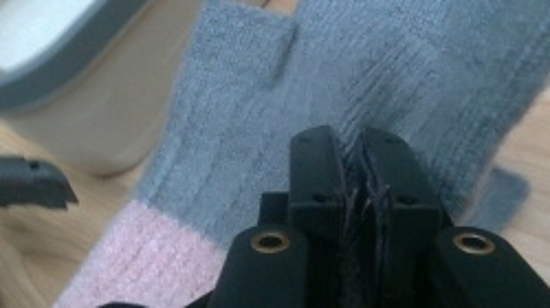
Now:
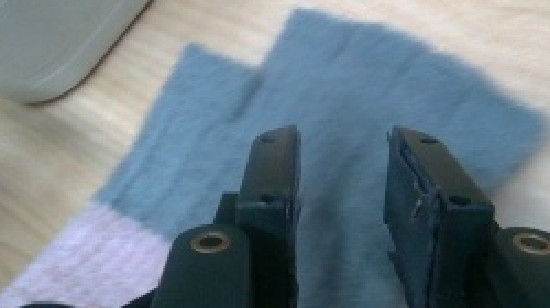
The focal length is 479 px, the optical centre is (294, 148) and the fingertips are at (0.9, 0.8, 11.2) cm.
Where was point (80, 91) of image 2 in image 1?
[144, 163]
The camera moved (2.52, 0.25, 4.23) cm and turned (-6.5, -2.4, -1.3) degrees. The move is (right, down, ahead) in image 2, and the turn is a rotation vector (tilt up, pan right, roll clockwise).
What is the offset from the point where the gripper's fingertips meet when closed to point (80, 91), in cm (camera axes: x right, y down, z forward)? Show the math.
In image 1: (144, 163)
Lens distortion: small
Without the rotation = (144, 163) rotated by (6.5, 2.4, 1.3) degrees = (166, 106)
Disparity in x = 166 - 80 = 86 px
Pixels from centre = 166 - 294 = -128 px
Depth = (focal length * move right - pixels from centre * move ahead) / disparity = (479 * 2.52 - (-128) * 4.23) / 86 = (1207.08 - (-541.44)) / 86 = 1748.52 / 86 = 20.3 cm
Right of the camera = (x - centre x) * depth / focal length = (80 - 294) * 20.3 / 479 = -9.1 cm
Down from the camera = (y - centre y) * depth / focal length = (91 - 148) * 20.3 / 479 = -2.4 cm
From the fingertips = (right, down, depth) - fingertips = (-9.1, -2.4, 20.3) - (0.9, 0.8, 11.2) = (-10.0, -3.2, 9.1) cm
If I closed now, would that point be between the fingertips? no
